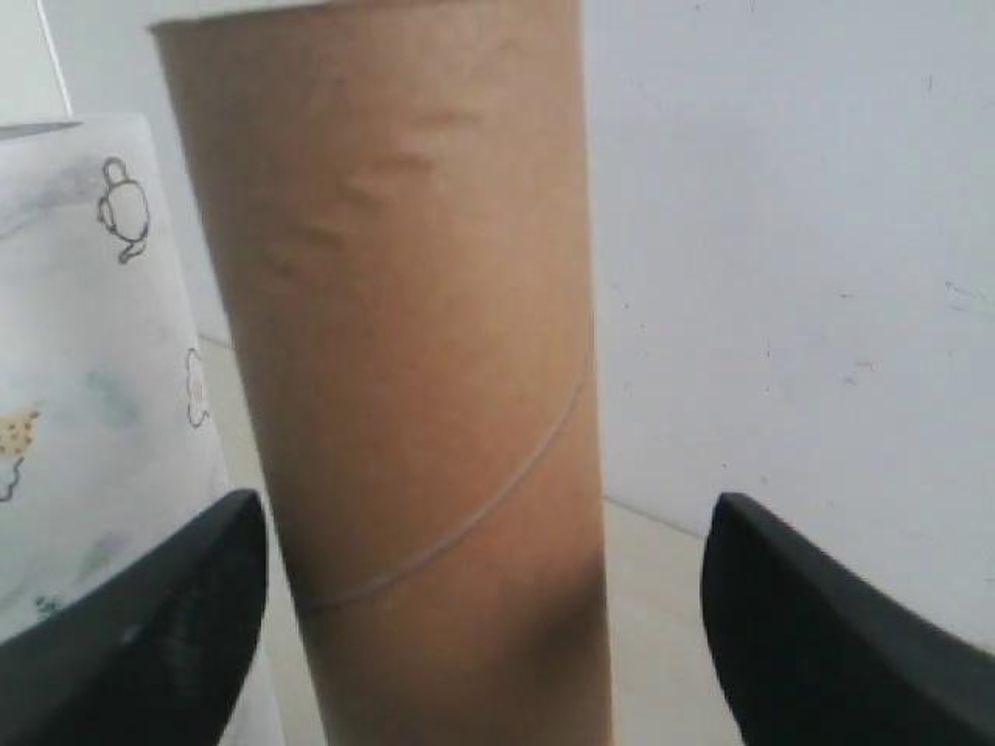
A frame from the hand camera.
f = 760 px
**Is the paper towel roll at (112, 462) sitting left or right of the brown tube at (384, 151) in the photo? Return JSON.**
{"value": "left"}

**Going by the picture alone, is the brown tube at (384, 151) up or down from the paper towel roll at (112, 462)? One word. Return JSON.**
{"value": "up"}

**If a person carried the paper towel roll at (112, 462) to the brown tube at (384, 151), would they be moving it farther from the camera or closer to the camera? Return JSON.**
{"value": "closer"}

